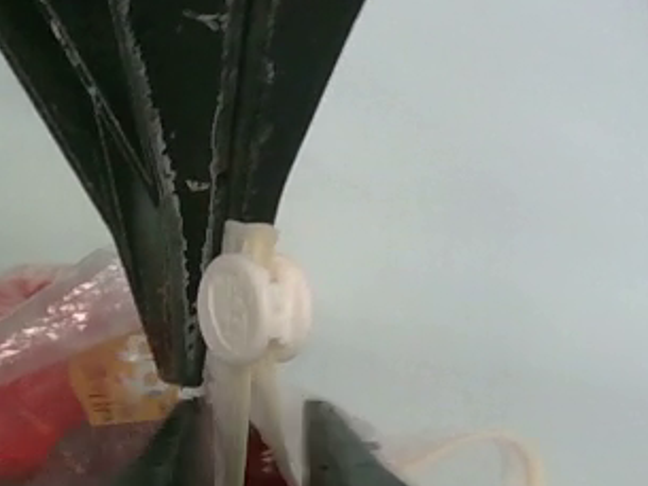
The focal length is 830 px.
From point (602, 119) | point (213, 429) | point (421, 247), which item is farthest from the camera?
point (602, 119)

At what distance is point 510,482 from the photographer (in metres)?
0.526

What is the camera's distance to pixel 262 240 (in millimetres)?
128

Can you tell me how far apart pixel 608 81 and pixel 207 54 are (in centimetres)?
67.1

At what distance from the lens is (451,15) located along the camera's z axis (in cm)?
62.9

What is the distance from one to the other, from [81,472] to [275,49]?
0.110 metres

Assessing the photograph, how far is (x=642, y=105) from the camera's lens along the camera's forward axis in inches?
29.56

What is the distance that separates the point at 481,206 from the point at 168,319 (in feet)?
1.523

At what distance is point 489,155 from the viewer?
0.608 meters

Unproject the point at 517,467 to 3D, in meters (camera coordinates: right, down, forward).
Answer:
(0.124, 0.145, 0.534)

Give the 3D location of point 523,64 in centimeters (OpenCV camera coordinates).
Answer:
(15.2, -13.5, 66.5)

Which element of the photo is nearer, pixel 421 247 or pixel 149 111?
pixel 149 111

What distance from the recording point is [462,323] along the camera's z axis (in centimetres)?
54.2

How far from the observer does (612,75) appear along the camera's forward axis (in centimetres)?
73.6

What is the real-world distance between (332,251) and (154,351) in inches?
13.60

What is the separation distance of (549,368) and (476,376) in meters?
0.073

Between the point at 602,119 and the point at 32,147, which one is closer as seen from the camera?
the point at 32,147

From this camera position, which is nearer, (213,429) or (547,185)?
(213,429)

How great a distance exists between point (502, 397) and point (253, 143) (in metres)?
0.456

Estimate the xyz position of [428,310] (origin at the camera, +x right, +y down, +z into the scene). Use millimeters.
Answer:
(65, 43, 528)

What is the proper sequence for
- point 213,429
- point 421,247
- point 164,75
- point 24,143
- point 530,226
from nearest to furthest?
point 164,75
point 213,429
point 24,143
point 421,247
point 530,226

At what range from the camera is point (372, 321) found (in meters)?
0.499

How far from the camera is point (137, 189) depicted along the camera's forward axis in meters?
0.138
